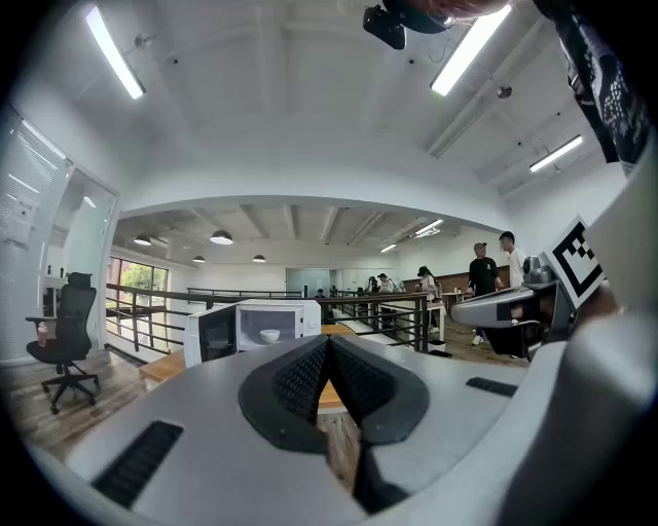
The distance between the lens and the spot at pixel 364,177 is 6.2 ft.
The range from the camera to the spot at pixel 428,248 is 17.1 ft.
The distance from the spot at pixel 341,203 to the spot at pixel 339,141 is 3.4 ft.
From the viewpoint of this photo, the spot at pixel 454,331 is 9.5 ft away.
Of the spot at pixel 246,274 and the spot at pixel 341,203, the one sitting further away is the spot at pixel 246,274.
